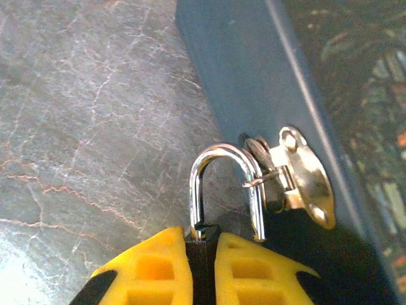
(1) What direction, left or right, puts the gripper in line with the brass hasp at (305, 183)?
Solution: right
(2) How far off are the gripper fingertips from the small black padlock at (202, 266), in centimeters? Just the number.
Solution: 3
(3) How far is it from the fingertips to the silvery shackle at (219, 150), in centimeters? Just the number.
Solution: 4
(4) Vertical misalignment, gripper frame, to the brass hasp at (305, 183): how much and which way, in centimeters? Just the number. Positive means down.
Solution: -4
